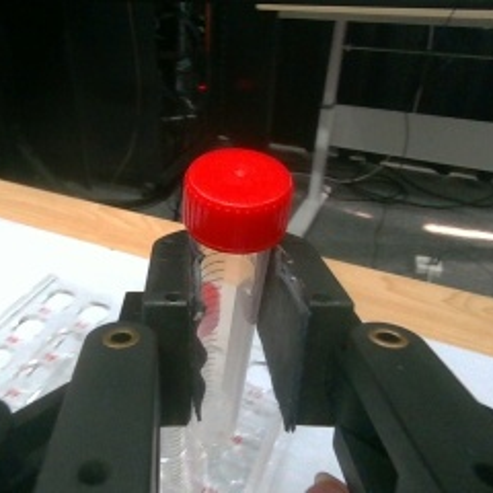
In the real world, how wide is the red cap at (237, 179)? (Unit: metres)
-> 0.017 metres
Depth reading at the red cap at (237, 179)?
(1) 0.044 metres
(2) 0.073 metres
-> 2
